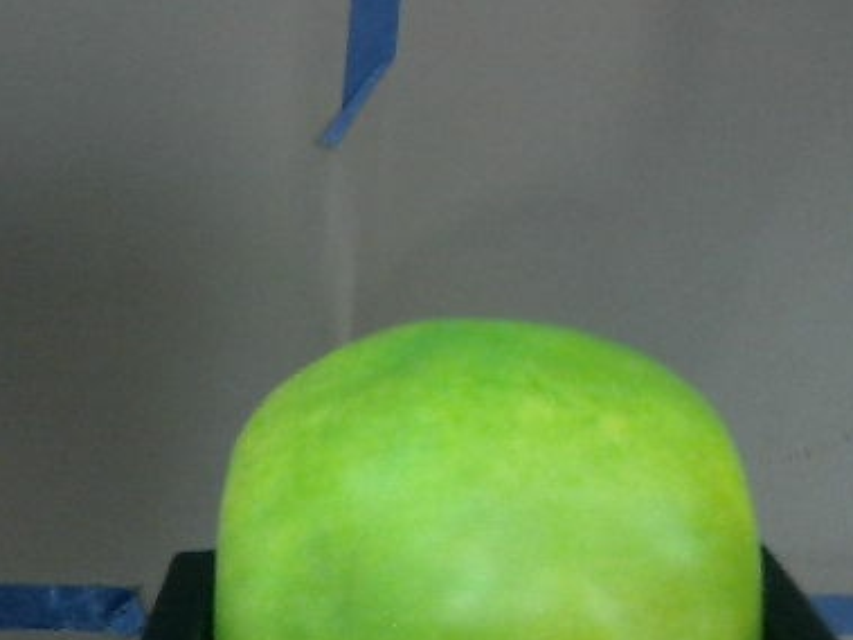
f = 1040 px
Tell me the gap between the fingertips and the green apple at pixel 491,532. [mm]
11
